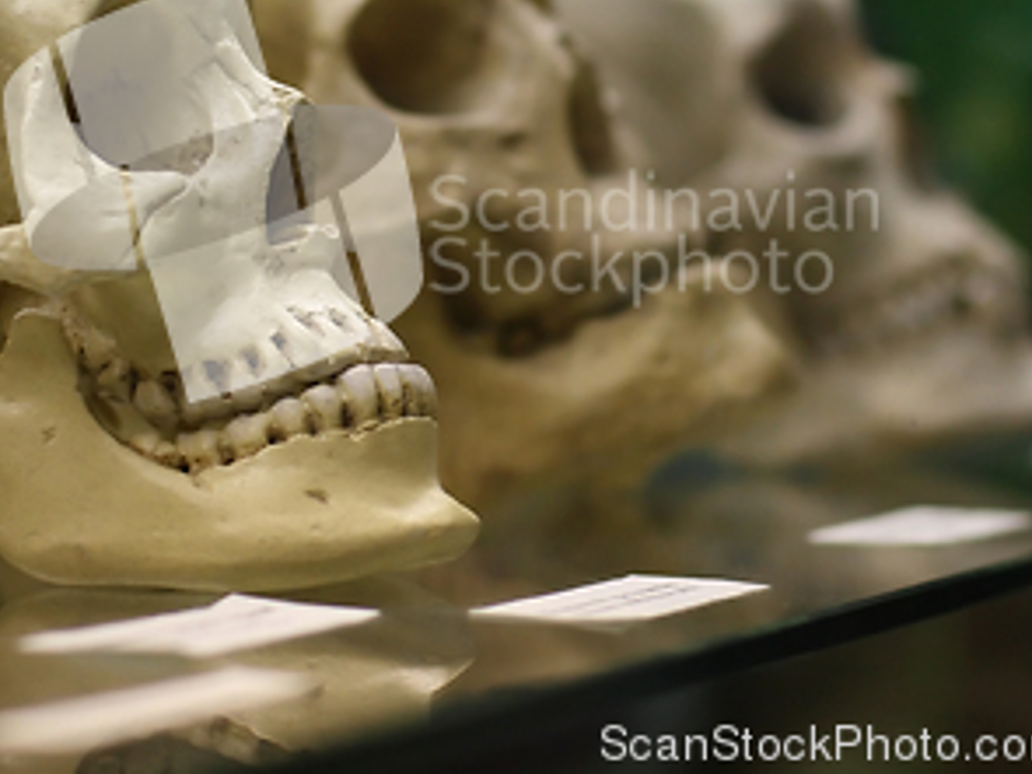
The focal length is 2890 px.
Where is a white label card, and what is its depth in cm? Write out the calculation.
Pixel: (204, 628)
Edges: (22, 646), (379, 614)
Apparent size = √((379 − 22)² + (646 − 614)²) = 358 px
Physical size ≈ 7.0 cm
Distance from the camera = focal length × physical size / apparent size = 2890 × 7.0 / 358 = 56.5 cm
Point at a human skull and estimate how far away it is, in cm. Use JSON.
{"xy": [78, 313], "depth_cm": 62.1}
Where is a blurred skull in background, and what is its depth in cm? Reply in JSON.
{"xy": [795, 162], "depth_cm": 90.5}
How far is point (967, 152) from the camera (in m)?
1.206
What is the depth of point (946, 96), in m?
1.200
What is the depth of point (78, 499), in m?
0.617
